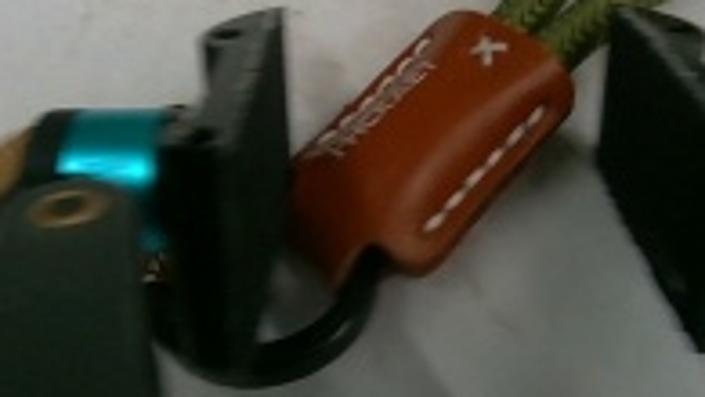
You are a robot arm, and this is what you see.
<question>Guess how far point x=265, y=1 is from the lens. In centimetres, please. Leave out the unit.</question>
<answer>11.9</answer>
<question>Guess how far point x=692, y=380 is from the lens. In centimetres, please. Leave out the unit.</question>
<answer>9.8</answer>
<question>Guess how far point x=56, y=171 is from the lens. In centimetres, please. Leave out the unit.</question>
<answer>8.1</answer>
